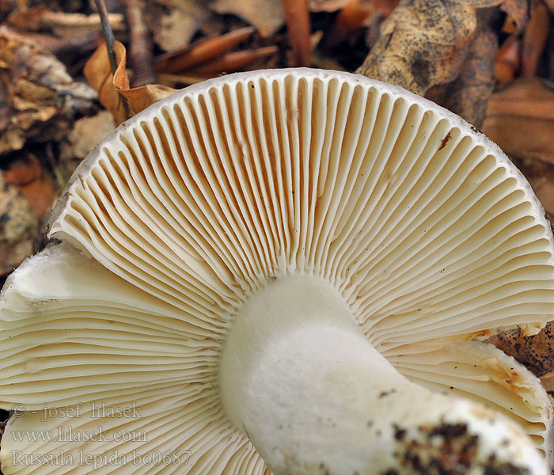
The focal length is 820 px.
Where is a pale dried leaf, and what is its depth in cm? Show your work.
Position in the image: (119, 84)
Endpoints: (89, 59), (148, 106)
Size in the image = sqrt((148 - 89)^2 + (106 - 59)^2) = 75 px
Actual size ≈ 1.3 cm
Depth = focal length * actual size / size in the image = 820 * 1.3 / 75 = 14.2 cm
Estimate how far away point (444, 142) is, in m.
0.112
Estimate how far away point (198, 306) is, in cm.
11.9
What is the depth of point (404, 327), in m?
0.127
